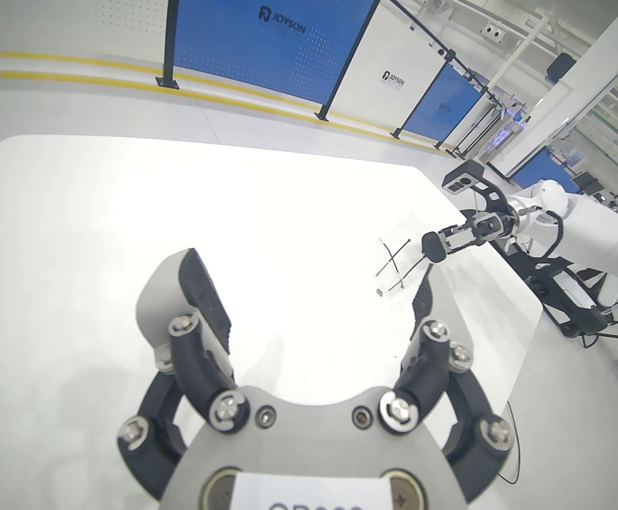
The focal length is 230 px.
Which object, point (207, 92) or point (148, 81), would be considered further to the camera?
point (207, 92)

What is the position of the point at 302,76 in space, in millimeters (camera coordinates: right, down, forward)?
(-105, -1566, 1970)

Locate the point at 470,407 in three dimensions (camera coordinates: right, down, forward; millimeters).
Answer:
(51, 49, 71)

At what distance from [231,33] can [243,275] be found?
2005 mm

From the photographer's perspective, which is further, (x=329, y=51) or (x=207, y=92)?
(x=329, y=51)

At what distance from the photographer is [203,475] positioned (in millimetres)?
48

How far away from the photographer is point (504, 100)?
377.7cm

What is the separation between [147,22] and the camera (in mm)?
1218

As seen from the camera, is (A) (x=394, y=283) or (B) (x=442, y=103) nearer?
(A) (x=394, y=283)

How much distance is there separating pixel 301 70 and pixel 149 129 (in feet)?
4.553

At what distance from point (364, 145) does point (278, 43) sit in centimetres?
127.3

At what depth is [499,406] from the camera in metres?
0.321

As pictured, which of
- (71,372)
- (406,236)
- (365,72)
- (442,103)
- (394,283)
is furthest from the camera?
(442,103)

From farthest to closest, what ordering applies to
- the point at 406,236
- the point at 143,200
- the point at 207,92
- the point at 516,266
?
the point at 207,92, the point at 516,266, the point at 406,236, the point at 143,200

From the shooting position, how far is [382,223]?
1.608ft

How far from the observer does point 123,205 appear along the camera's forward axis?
0.259 meters

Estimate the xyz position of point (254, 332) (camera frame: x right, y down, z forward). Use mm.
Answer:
(-63, 82, 241)

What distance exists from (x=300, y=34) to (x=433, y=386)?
2367 mm

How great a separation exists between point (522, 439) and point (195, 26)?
304.7 cm

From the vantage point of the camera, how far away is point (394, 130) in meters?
3.194

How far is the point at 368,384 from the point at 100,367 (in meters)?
0.254

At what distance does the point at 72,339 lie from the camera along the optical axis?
0.556 feet

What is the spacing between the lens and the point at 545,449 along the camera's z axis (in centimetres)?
108.9
